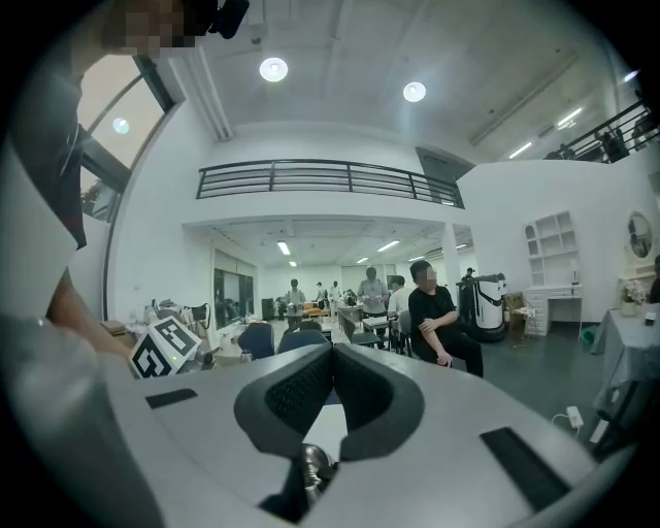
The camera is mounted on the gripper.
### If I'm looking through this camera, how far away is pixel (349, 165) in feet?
10.6 feet

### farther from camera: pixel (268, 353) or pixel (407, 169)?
pixel (407, 169)

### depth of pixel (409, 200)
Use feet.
10.2 feet

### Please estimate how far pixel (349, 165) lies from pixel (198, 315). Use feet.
13.8 feet

